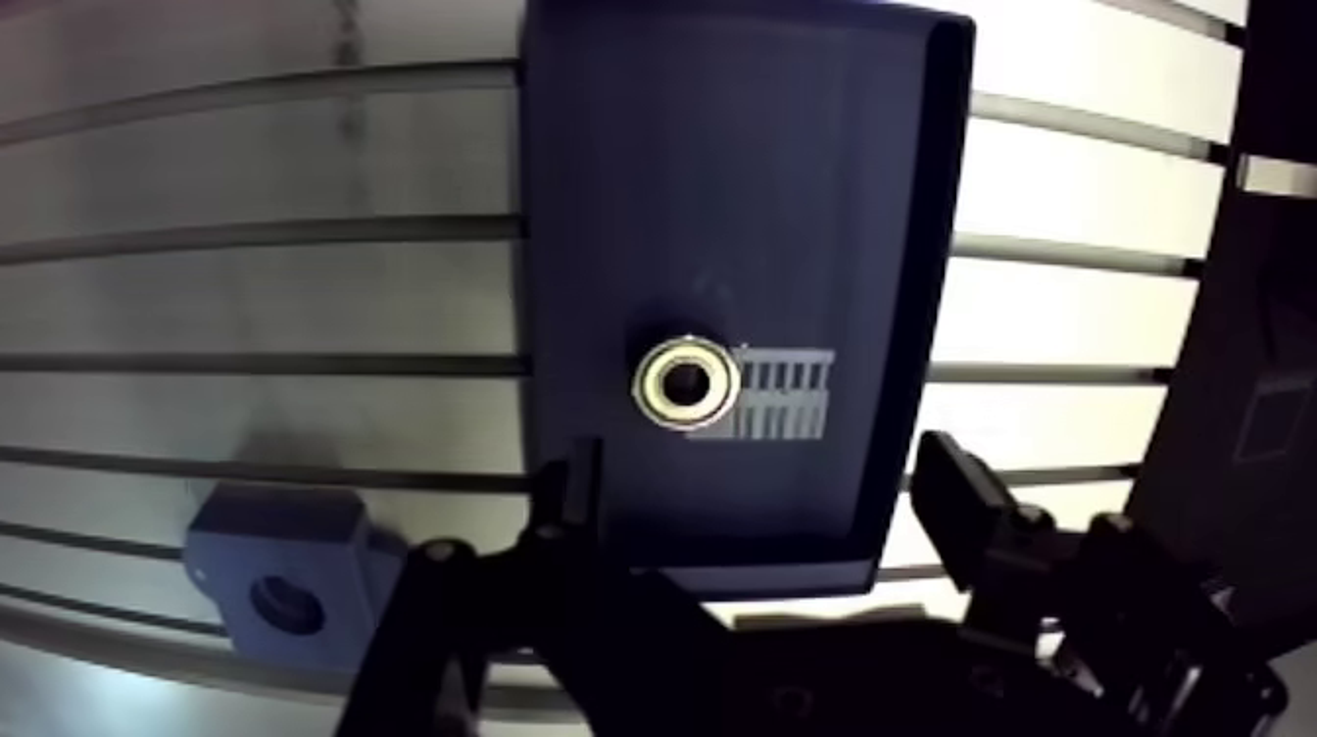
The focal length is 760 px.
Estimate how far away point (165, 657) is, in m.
0.33
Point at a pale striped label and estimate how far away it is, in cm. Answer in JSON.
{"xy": [788, 393], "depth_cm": 25.9}
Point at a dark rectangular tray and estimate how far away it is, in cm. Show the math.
Pixel: (745, 175)
Opposite edges: (524, 300), (939, 300)
Apparent size = 939 - 524 = 415 px
Actual size ~ 13.3 cm
Depth = focal length * actual size / apparent size = 760 * 13.3 / 415 = 24.4 cm
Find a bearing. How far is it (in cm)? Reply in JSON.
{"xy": [686, 379], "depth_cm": 25.3}
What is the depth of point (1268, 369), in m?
1.40
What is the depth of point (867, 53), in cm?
20.7
